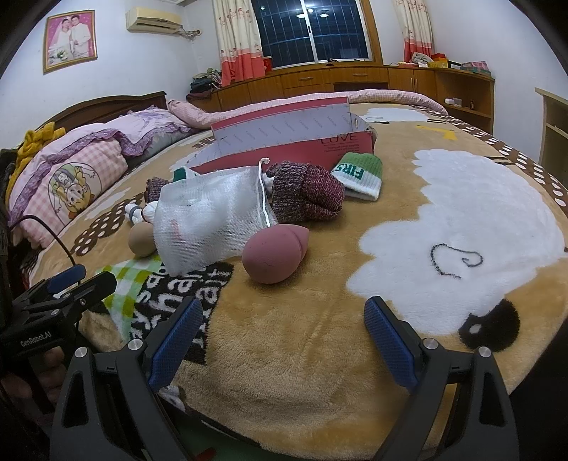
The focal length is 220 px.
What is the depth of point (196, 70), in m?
2.096
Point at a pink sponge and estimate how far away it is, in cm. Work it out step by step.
Location: (273, 253)
Opposite edges: (242, 250), (304, 257)
Apparent size = √((304 - 242)² + (257 - 250)²) = 62 px
Actual size ≈ 4.3 cm
Depth = focal length · actual size / apparent size = 220 · 4.3 / 62 = 15.3 cm
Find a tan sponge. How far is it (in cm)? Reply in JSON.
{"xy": [141, 239], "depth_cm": 20.1}
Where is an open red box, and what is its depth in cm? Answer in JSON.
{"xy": [302, 141], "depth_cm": 23.7}
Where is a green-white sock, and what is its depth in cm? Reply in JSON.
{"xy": [362, 175], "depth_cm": 20.3}
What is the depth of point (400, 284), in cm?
12.4
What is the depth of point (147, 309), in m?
0.151
